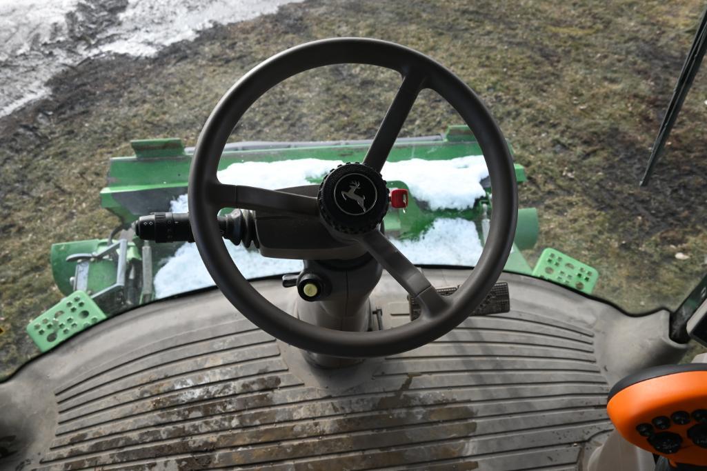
### Need depth of the steering wheel @ (347, 213) from the camera. Answer in meters. Return JSON.
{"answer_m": 1.1}

### What's the z-distance of the black lever from the camera? Answer in meters. Return JSON.
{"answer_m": 1.1}

### Compute the depth of the steering wheel spoke @ (262, 200) in camera coordinates. Answer in meters. Return JSON.
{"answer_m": 1.1}

### Find out if the spot at (528, 375) is farther than 2 m from the camera
Return JSON.
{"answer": false}

### The spot at (516, 388) is how far from the camera? Answer in meters. Return JSON.
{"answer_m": 1.4}

### From where this photo was taken, how far away is the spot at (86, 308)? Answer in meters. Return JSON.
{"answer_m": 1.5}

